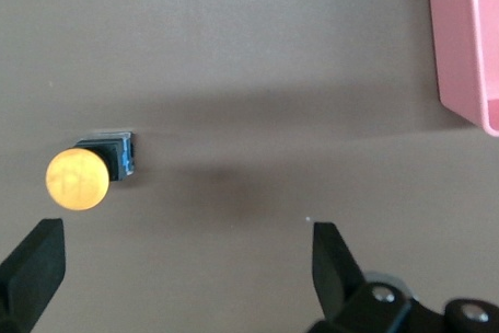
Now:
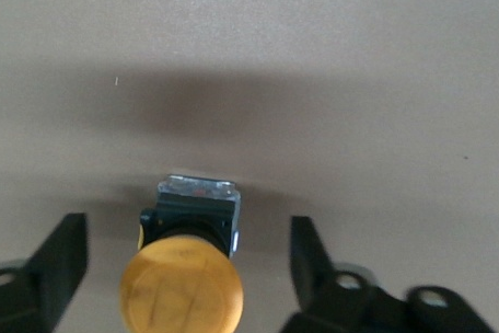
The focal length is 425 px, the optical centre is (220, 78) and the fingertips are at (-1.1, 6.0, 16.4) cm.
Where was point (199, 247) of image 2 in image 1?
[81, 151]
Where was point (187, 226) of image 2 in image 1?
[85, 148]
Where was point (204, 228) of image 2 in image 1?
[96, 150]
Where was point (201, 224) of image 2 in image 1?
[97, 148]
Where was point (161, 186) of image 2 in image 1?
[83, 138]
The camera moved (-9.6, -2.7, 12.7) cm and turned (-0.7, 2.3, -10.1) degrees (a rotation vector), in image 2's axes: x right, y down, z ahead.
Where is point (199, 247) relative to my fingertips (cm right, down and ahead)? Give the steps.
Match in image 1: (81, 151)
Lens distortion: small
Without the rotation = (81, 151) rotated by (0.7, -2.3, 10.1) degrees = (52, 119)
Shift in x = 52 - 199 = -147 px
Pixels from centre = 52 - 220 = -168 px
Depth = (focal length * move right - pixels from centre * move ahead) / shift = (425 * (-9.6) - (-168) * 12.7) / (-147) = (-4080 - (-2133.6)) / (-147) = -1946.4 / (-147) = 13.2 cm
Right of the camera = (x - centre x) * depth / focal length = (199 - 220) * 13.2 / 425 = -0.7 cm
Down from the camera = (y - centre y) * depth / focal length = (247 - 78) * 13.2 / 425 = 5.2 cm
From the fingertips = (right, down, depth) - fingertips = (-0.7, 5.2, 13.2) - (-1.1, 6.0, 16.4) = (0.4, -0.8, -3.2) cm
Between the fingers? maybe
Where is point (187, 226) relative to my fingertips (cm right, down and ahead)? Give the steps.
Match in image 1: (85, 148)
Lens distortion: small
Without the rotation = (85, 148) rotated by (0.7, -2.3, 10.1) degrees = (56, 117)
Shift in x = 56 - 187 = -131 px
Pixels from centre = 56 - 220 = -164 px
Depth = (focal length * move right - pixels from centre * move ahead) / shift = (425 * (-9.6) - (-164) * 12.7) / (-131) = (-4080 - (-2082.8)) / (-131) = -1997.2 / (-131) = 15.2 cm
Right of the camera = (x - centre x) * depth / focal length = (187 - 220) * 15.2 / 425 = -1.2 cm
Down from the camera = (y - centre y) * depth / focal length = (226 - 78) * 15.2 / 425 = 5.3 cm
From the fingertips = (right, down, depth) - fingertips = (-1.2, 5.3, 15.2) - (-1.1, 6.0, 16.4) = (-0.1, -0.7, -1.2) cm
Between the fingers? yes
